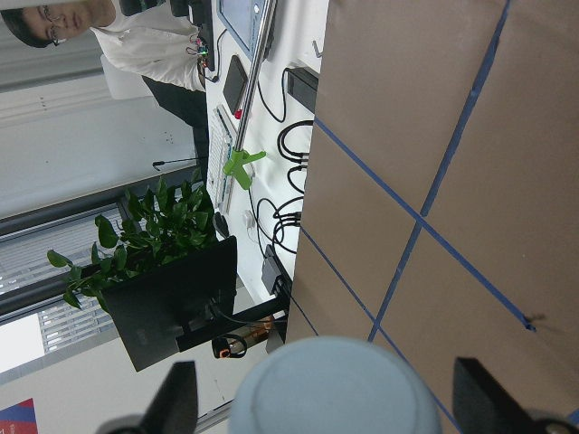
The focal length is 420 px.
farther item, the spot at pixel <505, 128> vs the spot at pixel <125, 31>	the spot at pixel <125, 31>
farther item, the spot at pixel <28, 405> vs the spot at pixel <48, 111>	the spot at pixel <48, 111>
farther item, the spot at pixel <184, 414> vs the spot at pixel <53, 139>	the spot at pixel <53, 139>
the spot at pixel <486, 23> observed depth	0.4 metres
